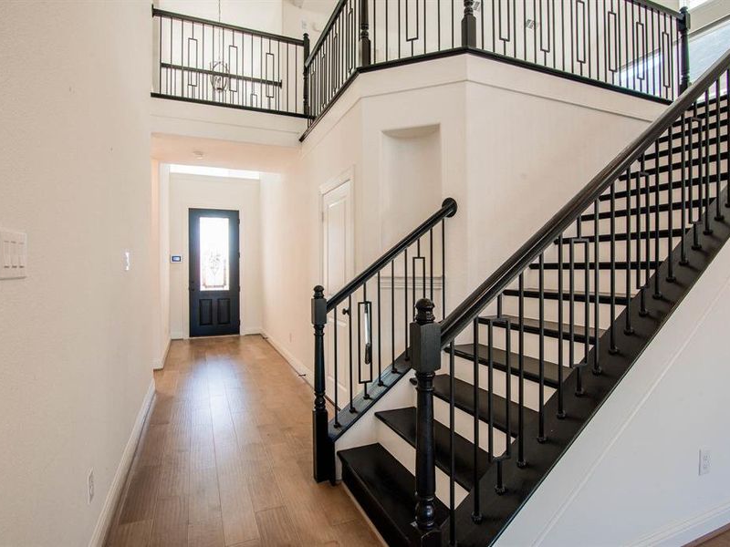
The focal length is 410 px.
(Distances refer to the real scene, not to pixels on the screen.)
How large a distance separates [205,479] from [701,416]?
2739 mm

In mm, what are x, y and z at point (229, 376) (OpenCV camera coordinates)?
(-1599, 1224, 4875)

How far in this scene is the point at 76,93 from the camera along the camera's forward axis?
5.37ft

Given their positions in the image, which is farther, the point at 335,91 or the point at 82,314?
the point at 335,91

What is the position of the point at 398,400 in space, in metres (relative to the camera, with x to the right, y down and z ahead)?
(0.22, 0.83, 2.68)

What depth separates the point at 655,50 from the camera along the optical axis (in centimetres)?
509

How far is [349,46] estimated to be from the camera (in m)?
3.60

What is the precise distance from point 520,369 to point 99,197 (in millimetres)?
2064

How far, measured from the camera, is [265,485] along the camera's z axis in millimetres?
2478

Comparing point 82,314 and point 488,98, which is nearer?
point 82,314

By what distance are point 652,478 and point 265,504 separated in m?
1.94

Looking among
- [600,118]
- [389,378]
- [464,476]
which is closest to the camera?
[464,476]

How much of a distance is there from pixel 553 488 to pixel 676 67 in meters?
4.75

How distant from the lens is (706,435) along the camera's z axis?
198cm

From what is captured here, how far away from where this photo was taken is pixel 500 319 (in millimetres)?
1573

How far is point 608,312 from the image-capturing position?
2.18 metres

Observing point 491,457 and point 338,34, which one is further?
point 338,34

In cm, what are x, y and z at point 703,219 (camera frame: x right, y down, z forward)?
(167, -27, 200)

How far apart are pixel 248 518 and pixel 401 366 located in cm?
125

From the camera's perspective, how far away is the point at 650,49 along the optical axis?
5242 millimetres

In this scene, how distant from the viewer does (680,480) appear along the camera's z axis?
1922 mm

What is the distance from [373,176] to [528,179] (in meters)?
1.18

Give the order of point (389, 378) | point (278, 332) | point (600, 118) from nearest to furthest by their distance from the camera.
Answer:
1. point (389, 378)
2. point (600, 118)
3. point (278, 332)
